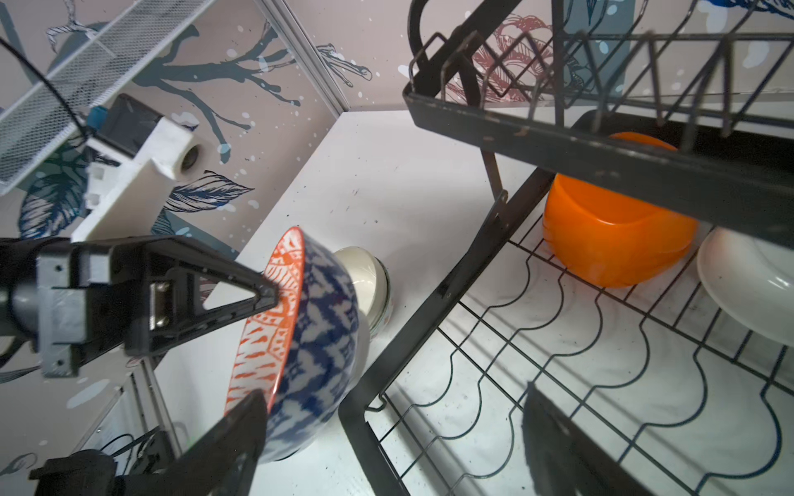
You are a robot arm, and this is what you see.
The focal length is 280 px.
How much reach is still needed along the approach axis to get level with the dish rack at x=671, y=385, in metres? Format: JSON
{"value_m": 0.086}
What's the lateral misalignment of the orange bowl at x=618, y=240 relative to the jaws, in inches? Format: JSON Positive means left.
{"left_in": -6.9}
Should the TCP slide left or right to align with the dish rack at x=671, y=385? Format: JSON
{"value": "right"}
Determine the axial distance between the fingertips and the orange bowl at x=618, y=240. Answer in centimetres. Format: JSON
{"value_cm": 12.9}
